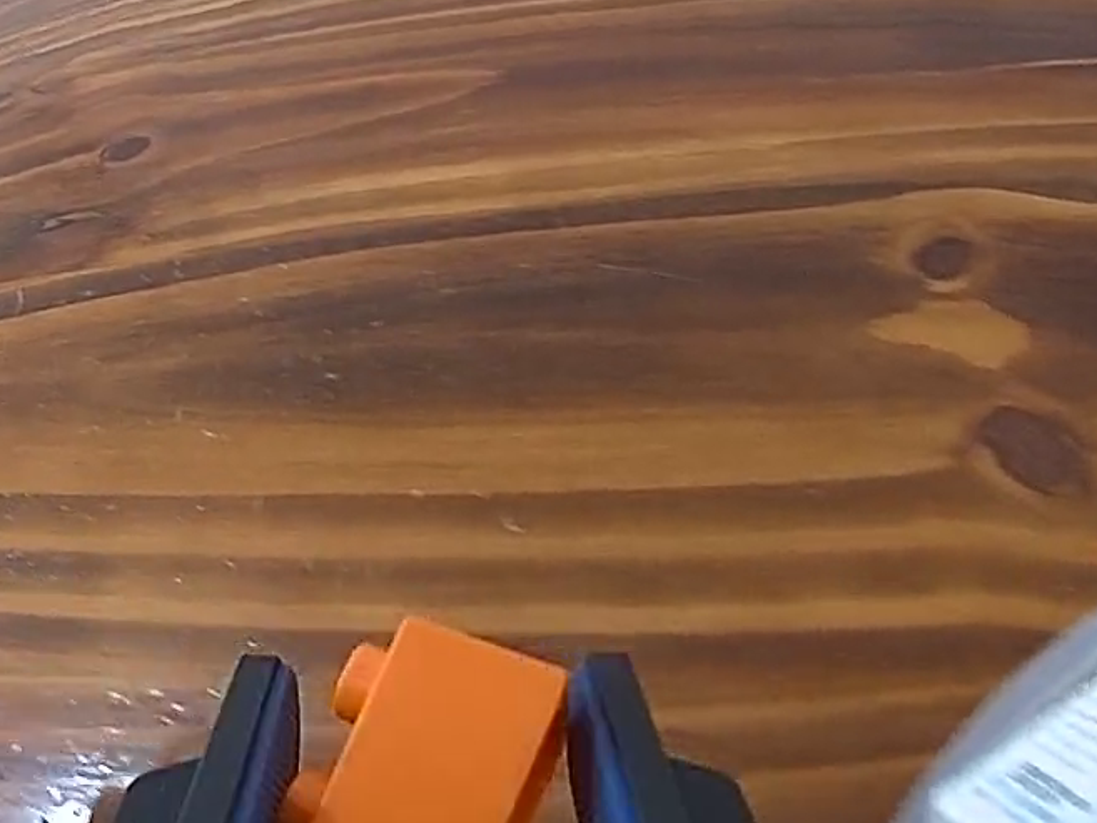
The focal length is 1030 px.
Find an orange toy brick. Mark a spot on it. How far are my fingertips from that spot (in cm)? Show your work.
Where the fingertips would meet: at (437, 709), depth ≈ 12.9 cm
Orange toy brick: at (441, 795), depth ≈ 10.0 cm
Forward = object depth - fingertip depth = 10.0 - 12.9 = -2.9 cm
Right of the fingertips ≈ 0.0 cm
Down from the fingertips ≈ 0.1 cm
Distance = √(forward² + right² + down²) = √((-2.9)² + 0.0² + 0.1²) = 2.9 cm
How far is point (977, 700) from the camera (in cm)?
18.9
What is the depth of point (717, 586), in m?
0.221
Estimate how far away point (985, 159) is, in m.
0.268
